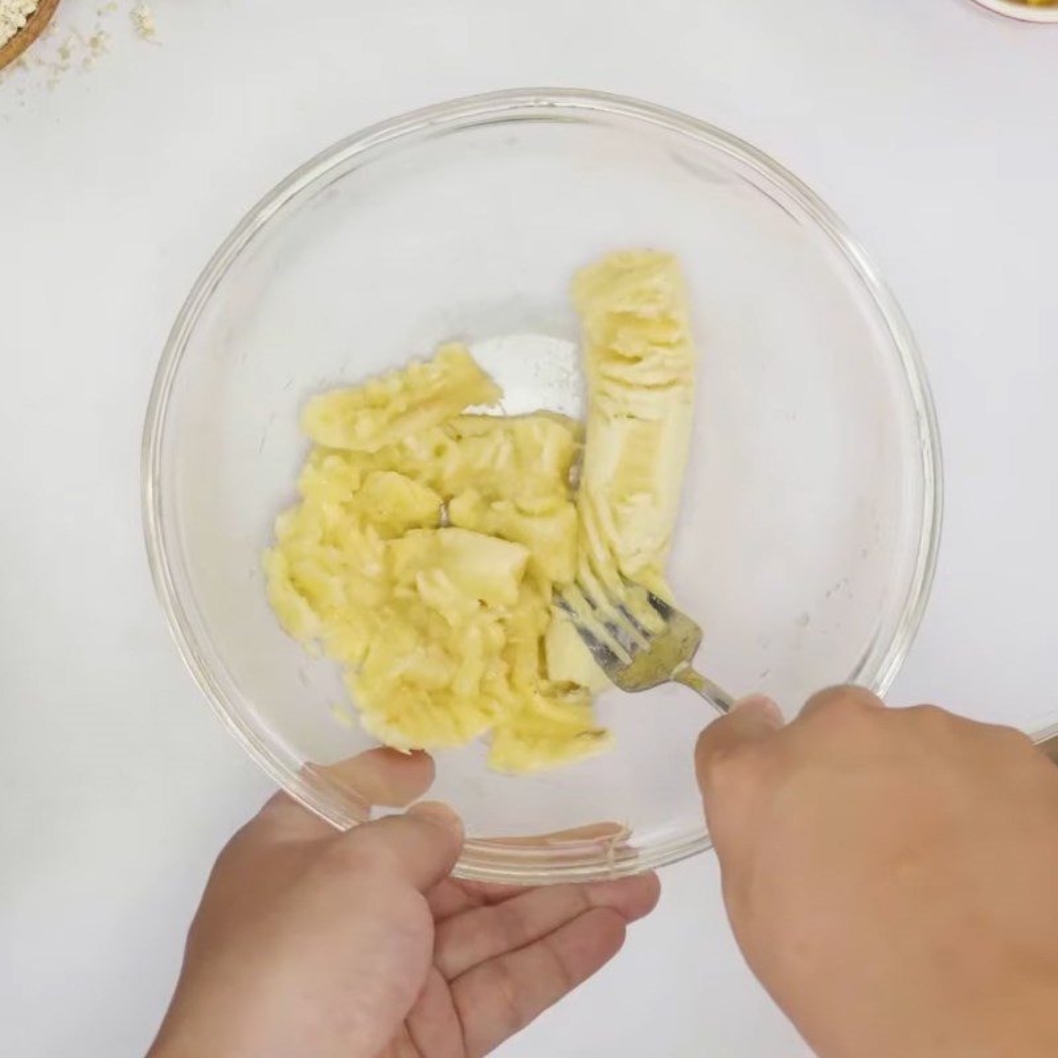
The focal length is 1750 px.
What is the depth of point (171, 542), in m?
0.469
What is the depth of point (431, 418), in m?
0.485
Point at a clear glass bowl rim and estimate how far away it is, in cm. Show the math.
Pixel: (472, 115)
Opposite edges: (307, 803), (717, 128)
Apparent size = sqrt((717 - 307)**2 + (803 - 128)**2) = 790 px
True size ~ 20.9 cm
Depth = focal length * true size / apparent size = 1750 * 20.9 / 790 = 46.3 cm
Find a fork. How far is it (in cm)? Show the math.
Pixel: (639, 640)
Opposite edges: (561, 591), (733, 700)
Apparent size = sqrt((733 - 561)**2 + (700 - 591)**2) = 204 px
True size ~ 5.5 cm
Depth = focal length * true size / apparent size = 1750 * 5.5 / 204 = 47.2 cm
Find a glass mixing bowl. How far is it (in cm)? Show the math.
Pixel: (501, 288)
Opposite edges: (158, 374), (938, 493)
Apparent size = sqrt((938 - 158)**2 + (493 - 374)**2) = 789 px
True size ~ 21.7 cm
Depth = focal length * true size / apparent size = 1750 * 21.7 / 789 = 48.1 cm
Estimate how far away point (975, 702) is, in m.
0.495
